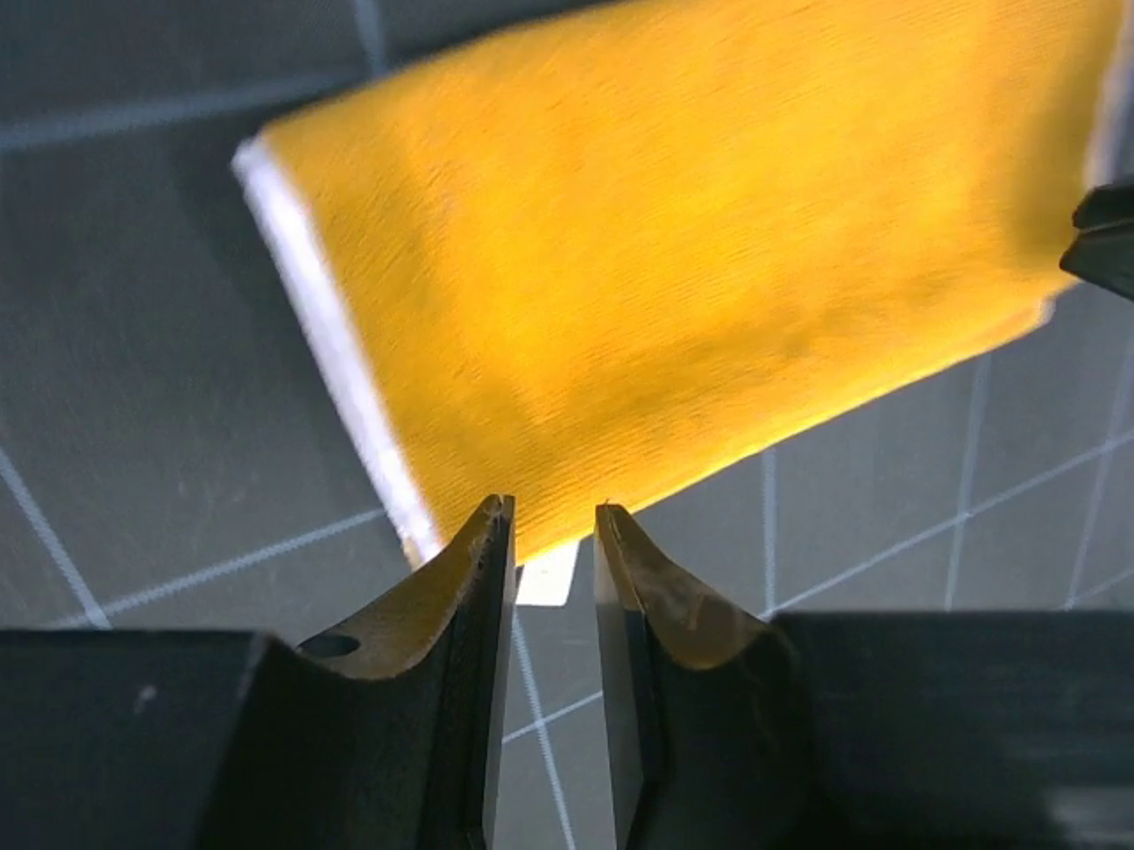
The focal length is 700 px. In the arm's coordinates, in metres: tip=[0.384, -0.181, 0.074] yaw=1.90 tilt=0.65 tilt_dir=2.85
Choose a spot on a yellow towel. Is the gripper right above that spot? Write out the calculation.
Yellow towel: at (621, 243)
Going straight down, the gripper lands at: (496, 452)
Error right in the picture ≈ 0.035 m
Error up in the picture ≈ 0.051 m
Picture right, in the arm's axes = (cos(yaw), sin(yaw)) = (cos(1.90), sin(1.90)) = (-0.323, 0.946)
Picture up, in the arm's axes = (-sin(yaw), cos(yaw)) = (-0.946, -0.323)
Move = error right × picture right + error up × picture up = 0.035 × (-0.323, 0.946) + 0.051 × (-0.946, -0.323) = (-0.060, 0.017) m
Goal = tip + move = (0.384, -0.181) + (-0.060, 0.017) = (0.324, -0.164) m
Distance to move = √((-0.060)² + 0.017²) = 0.062 m
Lined up (within 0.02 m)? 0.062 ≥ 0.02, so no
